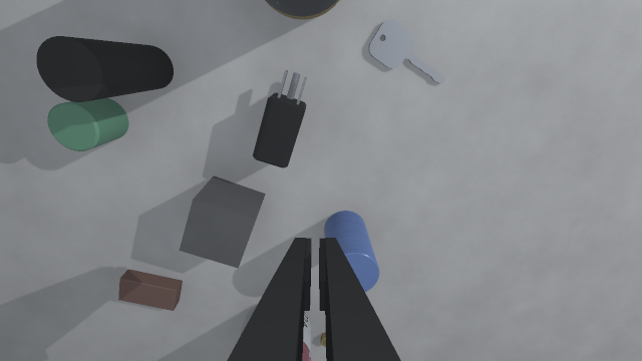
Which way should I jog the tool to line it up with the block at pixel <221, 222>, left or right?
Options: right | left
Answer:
left
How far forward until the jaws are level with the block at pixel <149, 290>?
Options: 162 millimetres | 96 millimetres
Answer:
96 millimetres
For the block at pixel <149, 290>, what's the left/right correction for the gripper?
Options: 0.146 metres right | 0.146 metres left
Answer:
0.146 metres left
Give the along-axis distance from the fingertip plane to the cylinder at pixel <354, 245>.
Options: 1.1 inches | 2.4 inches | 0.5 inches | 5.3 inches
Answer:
2.4 inches
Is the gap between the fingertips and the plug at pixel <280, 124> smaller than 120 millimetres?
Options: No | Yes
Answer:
Yes
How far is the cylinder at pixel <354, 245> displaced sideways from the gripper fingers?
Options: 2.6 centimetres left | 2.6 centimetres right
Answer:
2.6 centimetres right
